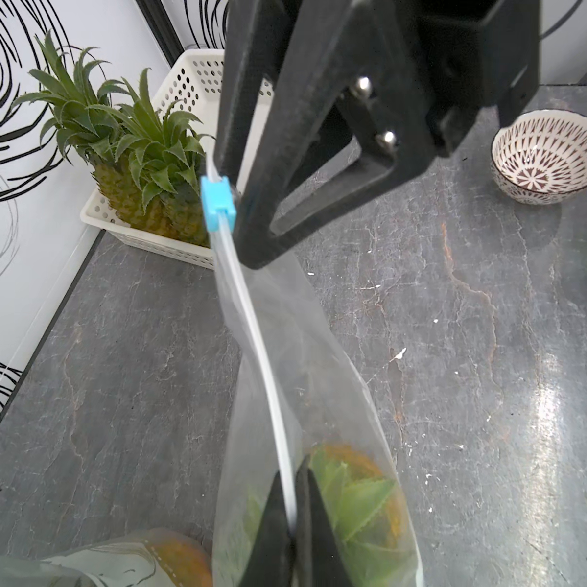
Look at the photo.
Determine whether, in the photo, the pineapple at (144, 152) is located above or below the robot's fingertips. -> Above.
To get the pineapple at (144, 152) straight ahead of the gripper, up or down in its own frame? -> Up.
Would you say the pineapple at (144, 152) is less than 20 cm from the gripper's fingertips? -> No.
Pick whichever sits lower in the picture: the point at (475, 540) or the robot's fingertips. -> The point at (475, 540).
